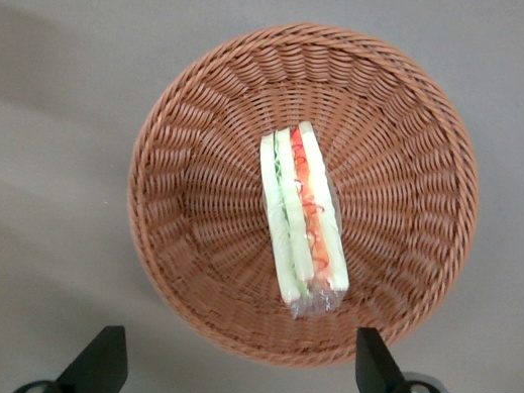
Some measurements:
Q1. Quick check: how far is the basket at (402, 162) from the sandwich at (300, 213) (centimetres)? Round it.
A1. 13

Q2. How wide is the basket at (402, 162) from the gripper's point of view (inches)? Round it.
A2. 11

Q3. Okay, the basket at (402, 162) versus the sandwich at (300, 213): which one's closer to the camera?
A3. sandwich

